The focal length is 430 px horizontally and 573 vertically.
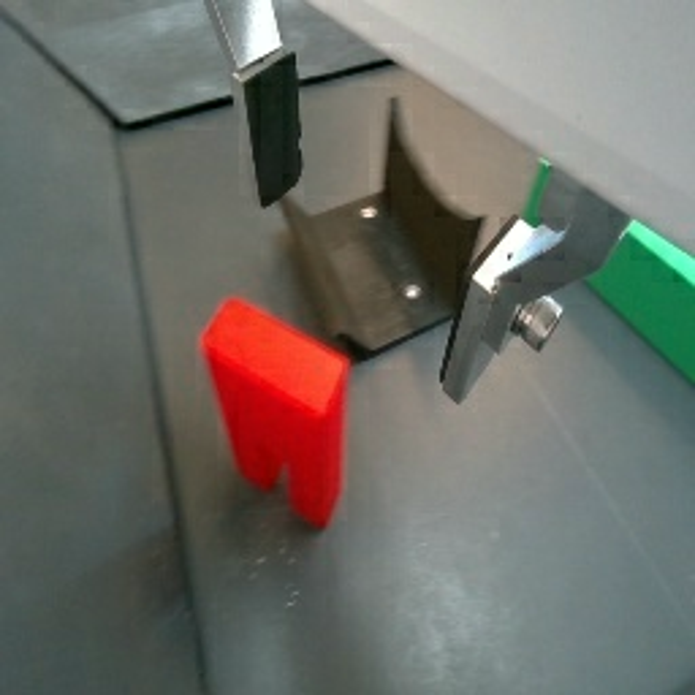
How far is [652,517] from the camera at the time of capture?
25.9 centimetres

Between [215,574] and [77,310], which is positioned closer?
[215,574]

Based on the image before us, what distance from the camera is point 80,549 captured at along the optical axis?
198 mm

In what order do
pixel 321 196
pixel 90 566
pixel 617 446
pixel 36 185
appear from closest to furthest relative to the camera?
pixel 90 566, pixel 617 446, pixel 36 185, pixel 321 196

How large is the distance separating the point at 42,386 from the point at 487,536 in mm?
260

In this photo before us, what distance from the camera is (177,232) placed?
36.9cm

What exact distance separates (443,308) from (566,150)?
26.3cm

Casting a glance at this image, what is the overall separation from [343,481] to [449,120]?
1.089ft

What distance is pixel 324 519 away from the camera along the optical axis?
9.68 inches

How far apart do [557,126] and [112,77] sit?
19.24 inches

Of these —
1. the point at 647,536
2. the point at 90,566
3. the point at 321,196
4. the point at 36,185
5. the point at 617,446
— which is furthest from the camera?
the point at 321,196

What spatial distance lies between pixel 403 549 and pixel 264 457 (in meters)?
0.091

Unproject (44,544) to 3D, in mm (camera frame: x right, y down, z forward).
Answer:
(-133, 67, 189)

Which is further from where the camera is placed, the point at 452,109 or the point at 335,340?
the point at 452,109

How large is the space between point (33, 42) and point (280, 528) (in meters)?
0.429

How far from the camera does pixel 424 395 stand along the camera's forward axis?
0.298 m

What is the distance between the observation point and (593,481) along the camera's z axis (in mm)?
270

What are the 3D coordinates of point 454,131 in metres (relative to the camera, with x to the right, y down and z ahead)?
(0.122, -0.172, 0.447)

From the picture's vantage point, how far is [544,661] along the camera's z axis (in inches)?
8.77

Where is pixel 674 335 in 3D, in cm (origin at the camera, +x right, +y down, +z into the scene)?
(24.3, -0.7, 30.5)

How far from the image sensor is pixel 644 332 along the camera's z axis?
322mm

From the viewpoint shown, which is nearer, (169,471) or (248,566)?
(248,566)

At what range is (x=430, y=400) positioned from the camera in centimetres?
29.5
